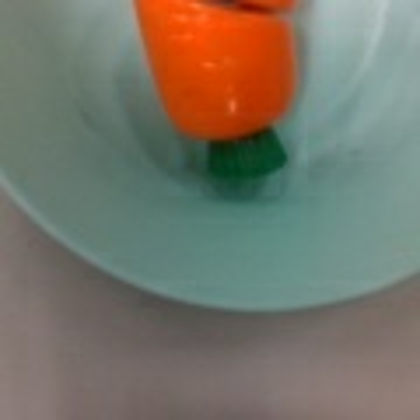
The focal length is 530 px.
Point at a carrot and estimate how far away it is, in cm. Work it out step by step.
Location: (222, 75)
Opposite edges: (159, 89), (292, 89)
Apparent size = 292 - 159 = 133 px
Physical size ≈ 3.0 cm
Depth = focal length · physical size / apparent size = 530 · 3.0 / 133 = 12.0 cm
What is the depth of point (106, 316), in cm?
17.5
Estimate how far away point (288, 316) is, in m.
0.18
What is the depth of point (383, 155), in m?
0.14
